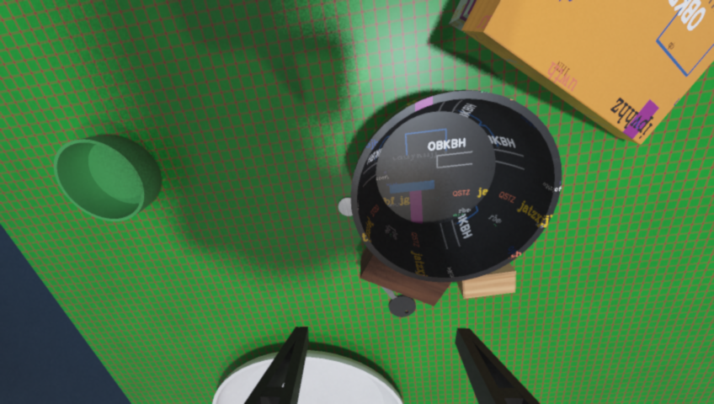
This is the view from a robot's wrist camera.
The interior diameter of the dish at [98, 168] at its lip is 63 millimetres.
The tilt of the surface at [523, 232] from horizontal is 88°.
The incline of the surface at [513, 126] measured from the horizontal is 78°.
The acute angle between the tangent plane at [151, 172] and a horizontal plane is 83°.
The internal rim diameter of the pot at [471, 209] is 125 millimetres.
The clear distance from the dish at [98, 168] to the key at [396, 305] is 215 millimetres.
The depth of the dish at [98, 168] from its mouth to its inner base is 24 millimetres.
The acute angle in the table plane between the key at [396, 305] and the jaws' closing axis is 35°.
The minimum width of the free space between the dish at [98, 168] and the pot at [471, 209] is 165 millimetres.
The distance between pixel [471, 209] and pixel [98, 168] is 320 millimetres.
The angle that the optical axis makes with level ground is 66°.
